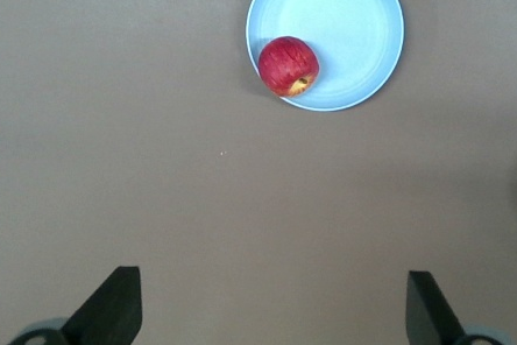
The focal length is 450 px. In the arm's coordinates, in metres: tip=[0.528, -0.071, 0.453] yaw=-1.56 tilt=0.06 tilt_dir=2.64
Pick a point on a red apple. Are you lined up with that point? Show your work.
Red apple: at (288, 62)
Spot straight below the gripper: (305, 123)
Error right in the image ~ -0.017 m
Error up in the image ~ 0.084 m
Image right, in the arm's axes = (cos(yaw), sin(yaw)) = (cos(-1.56), sin(-1.56)) = (0.011, -1.000)
Image up, in the arm's axes = (-sin(yaw), cos(yaw)) = (1.000, 0.011)
Move = error right * image right + error up * image up = -0.017 * (0.011, -1.000) + 0.084 * (1.000, 0.011) = (0.084, 0.018) m
Target = tip + move = (0.528, -0.071) + (0.084, 0.018) = (0.612, -0.053) m
Distance to move = sqrt(0.084**2 + 0.018**2) = 0.086 m
Lined up (within 0.02 m)? 0.086 >= 0.02, so no
